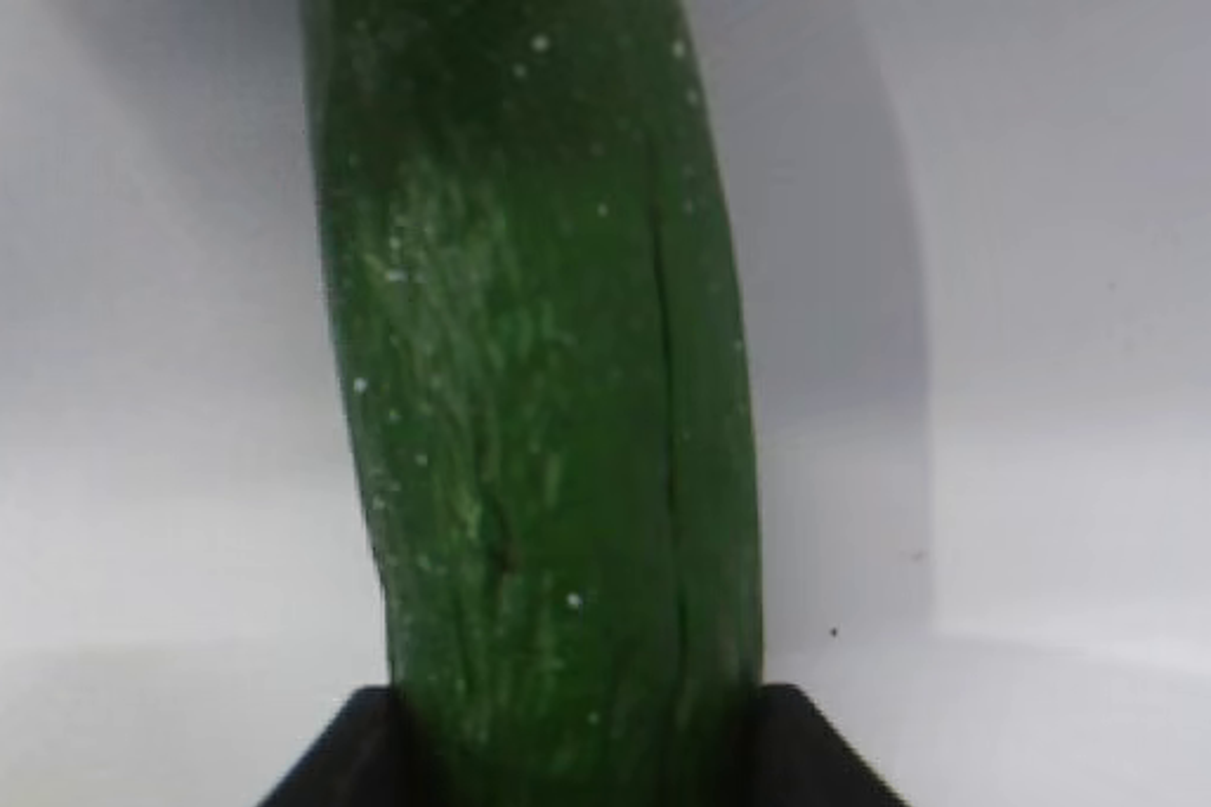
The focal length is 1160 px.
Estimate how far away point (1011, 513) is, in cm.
14.7
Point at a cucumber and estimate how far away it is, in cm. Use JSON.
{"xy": [544, 473], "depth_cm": 9.8}
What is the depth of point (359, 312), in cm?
10.1
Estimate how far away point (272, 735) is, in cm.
14.8
